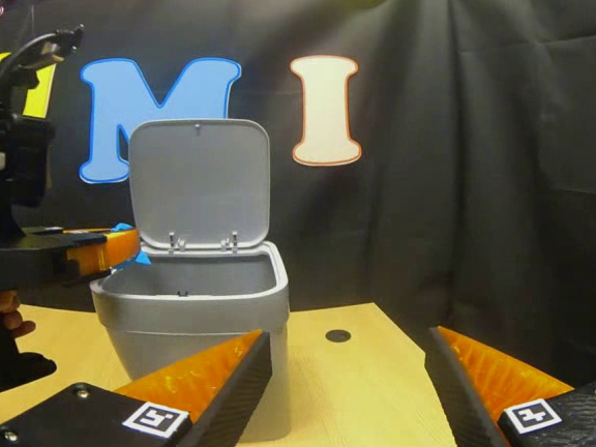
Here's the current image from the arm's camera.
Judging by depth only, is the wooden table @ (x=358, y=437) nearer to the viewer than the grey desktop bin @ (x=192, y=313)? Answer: No.
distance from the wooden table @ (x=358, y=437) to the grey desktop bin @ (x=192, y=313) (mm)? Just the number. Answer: 309
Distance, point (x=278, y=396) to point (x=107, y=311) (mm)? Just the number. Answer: 224
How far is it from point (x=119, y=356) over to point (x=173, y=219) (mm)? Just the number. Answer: 235
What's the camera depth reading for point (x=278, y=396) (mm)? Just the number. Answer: 350
